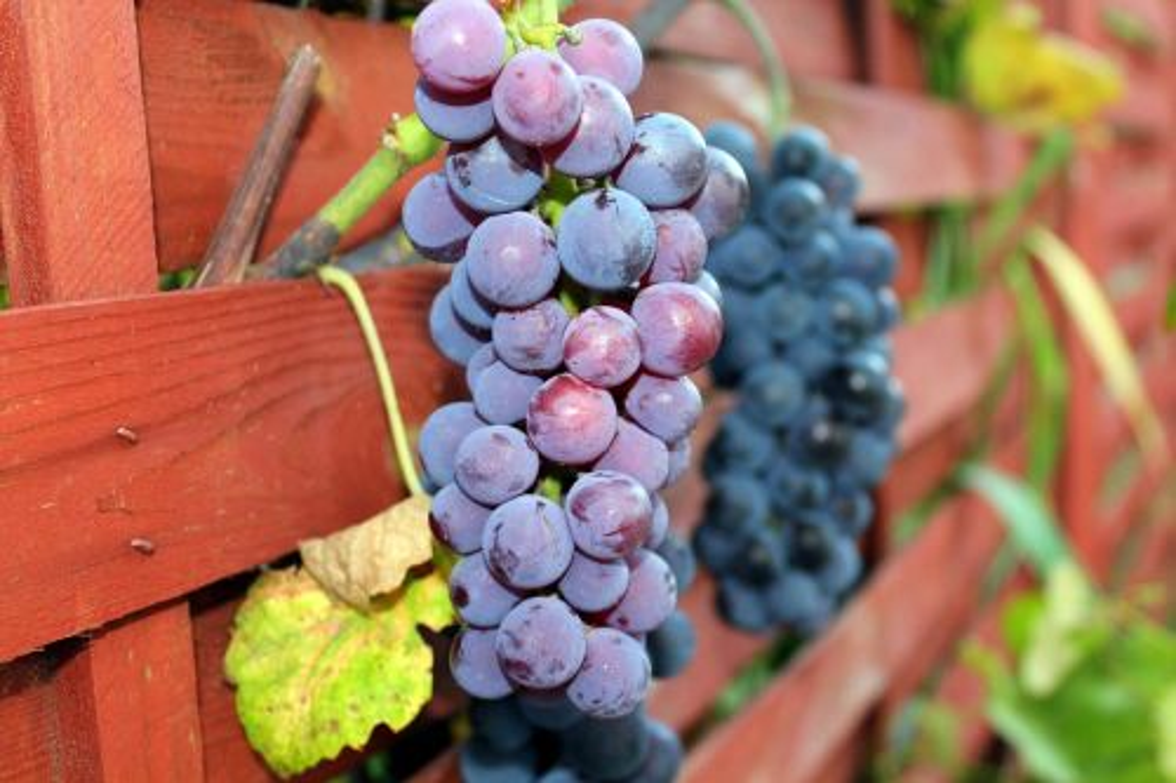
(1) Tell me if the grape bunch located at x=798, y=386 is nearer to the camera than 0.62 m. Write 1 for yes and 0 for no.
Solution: 1
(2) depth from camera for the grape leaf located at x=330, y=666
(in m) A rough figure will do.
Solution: About 0.39 m.
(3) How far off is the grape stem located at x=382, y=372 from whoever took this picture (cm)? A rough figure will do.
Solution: About 41 cm.
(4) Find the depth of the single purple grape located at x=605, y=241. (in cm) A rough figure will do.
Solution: About 35 cm.
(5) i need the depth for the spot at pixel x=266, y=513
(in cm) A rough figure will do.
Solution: About 40 cm.
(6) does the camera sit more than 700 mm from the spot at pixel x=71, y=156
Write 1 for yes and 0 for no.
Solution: 0
